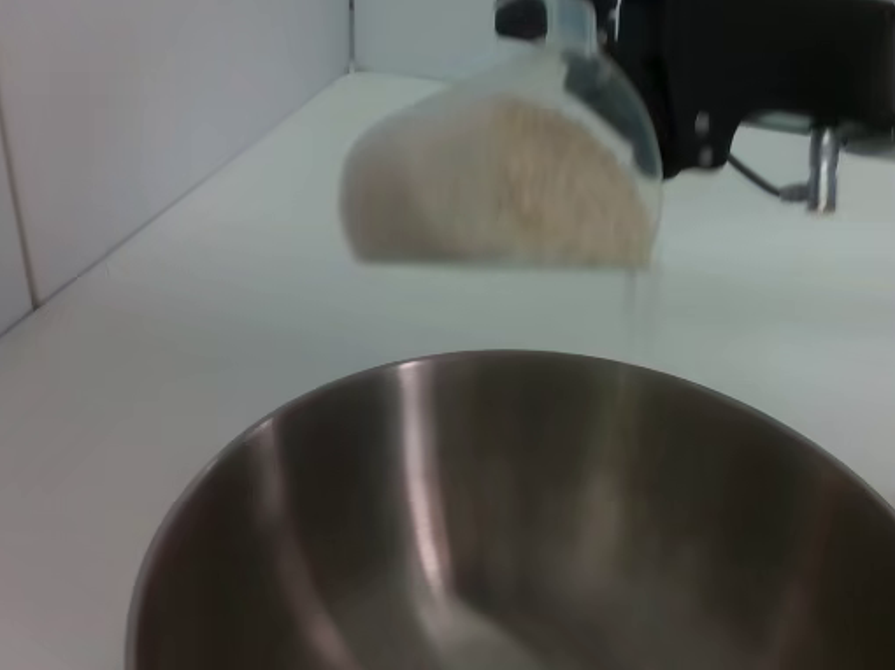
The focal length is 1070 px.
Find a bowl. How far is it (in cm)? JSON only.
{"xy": [502, 511], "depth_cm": 40.0}
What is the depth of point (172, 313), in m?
0.562
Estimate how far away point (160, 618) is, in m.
0.293
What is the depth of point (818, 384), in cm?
51.9
